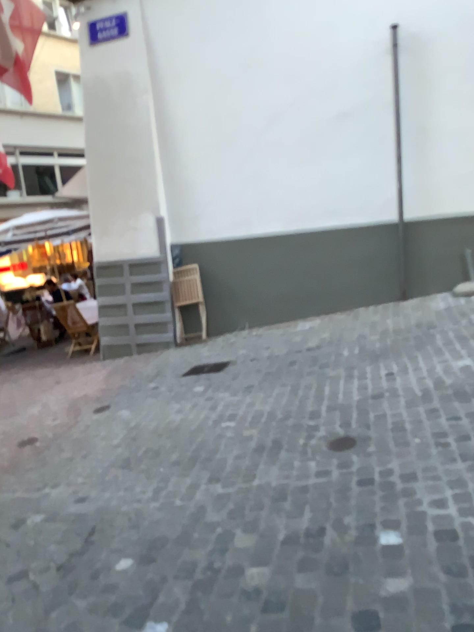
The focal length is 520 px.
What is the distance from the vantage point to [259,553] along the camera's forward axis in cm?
226

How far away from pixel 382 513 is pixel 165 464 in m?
1.55

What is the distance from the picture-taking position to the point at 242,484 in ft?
9.48

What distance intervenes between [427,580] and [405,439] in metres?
1.10

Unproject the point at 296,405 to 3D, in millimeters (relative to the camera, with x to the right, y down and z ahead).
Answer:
(450, 715, 3895)

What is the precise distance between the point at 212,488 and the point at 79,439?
1810mm

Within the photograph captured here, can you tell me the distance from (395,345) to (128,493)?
8.65 ft

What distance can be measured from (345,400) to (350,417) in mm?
324

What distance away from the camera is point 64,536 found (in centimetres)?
281

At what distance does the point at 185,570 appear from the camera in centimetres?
225

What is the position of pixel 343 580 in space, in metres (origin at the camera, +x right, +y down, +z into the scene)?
(0.41, 1.02, 1.97)

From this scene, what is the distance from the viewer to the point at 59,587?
2316 mm

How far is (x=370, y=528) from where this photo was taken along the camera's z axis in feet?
7.34

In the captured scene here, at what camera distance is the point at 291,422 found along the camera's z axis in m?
3.58

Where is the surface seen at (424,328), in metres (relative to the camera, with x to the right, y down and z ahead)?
(1.73, 0.18, 4.80)

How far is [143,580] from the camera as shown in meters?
2.24

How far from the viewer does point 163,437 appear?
3.88m
